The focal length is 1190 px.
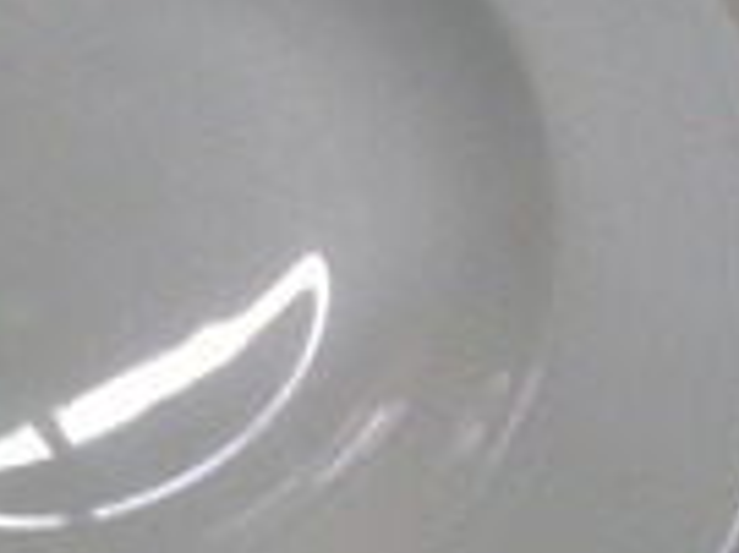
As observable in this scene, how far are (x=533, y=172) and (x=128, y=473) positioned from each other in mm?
71

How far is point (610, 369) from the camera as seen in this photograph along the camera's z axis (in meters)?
0.155

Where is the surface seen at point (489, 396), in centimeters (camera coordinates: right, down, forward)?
(1.6, 1.6, 15.8)

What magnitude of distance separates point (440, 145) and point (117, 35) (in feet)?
0.180

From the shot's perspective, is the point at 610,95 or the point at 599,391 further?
the point at 610,95

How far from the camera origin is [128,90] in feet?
0.616

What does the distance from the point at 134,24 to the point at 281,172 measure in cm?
3.5

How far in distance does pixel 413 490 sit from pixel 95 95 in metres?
0.081

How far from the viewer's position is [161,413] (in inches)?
6.40

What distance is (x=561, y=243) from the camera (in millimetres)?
167

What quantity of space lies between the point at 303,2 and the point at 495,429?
0.082m

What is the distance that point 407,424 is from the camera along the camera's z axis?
6.39 inches

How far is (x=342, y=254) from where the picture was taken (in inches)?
7.08

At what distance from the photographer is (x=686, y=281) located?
6.38 inches

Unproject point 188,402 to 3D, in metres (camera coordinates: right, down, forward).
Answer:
(-0.025, 0.018, 0.164)

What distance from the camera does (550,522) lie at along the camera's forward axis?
0.143 m

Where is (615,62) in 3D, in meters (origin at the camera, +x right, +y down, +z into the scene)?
(0.035, -0.031, 0.180)

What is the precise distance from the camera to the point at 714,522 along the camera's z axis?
0.142 m
